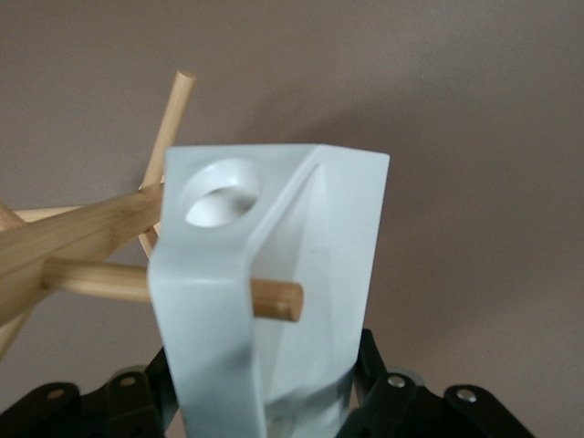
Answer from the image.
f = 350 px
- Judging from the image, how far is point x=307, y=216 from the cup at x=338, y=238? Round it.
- 2 centimetres
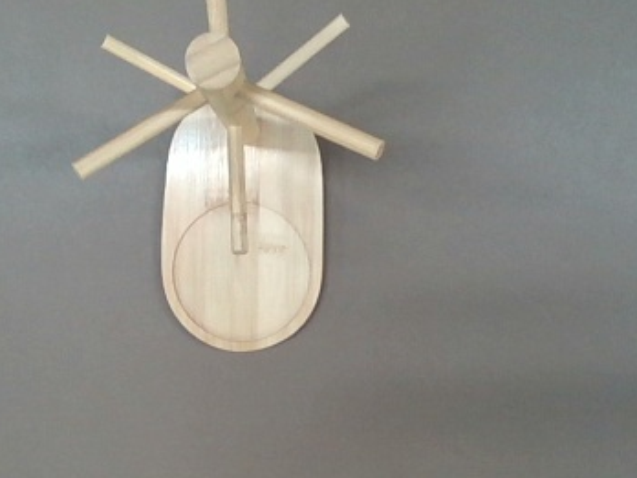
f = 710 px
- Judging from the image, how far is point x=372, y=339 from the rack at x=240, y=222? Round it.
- 23 centimetres
